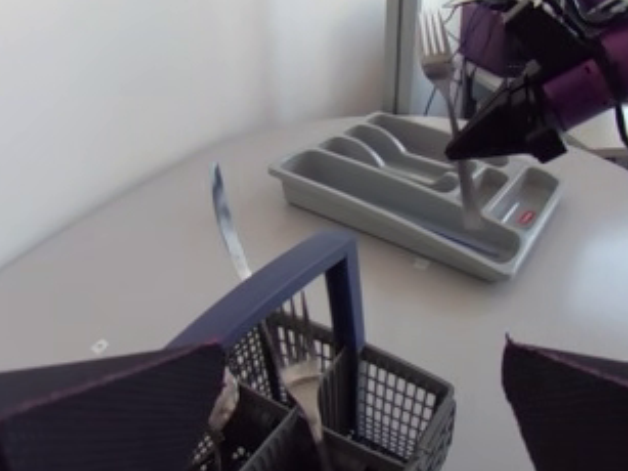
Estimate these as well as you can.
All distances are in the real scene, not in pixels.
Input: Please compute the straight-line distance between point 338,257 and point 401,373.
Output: Approx. 9.9 centimeters
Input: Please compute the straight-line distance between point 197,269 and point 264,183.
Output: Approx. 21.9 centimeters
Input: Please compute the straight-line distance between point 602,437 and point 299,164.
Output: Approx. 63.5 centimeters
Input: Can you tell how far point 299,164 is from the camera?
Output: Approx. 67.5 centimeters
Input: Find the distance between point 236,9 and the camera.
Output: Approx. 80.9 centimeters
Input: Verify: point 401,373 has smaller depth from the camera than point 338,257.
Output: No
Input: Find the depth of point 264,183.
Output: Approx. 72.5 centimeters
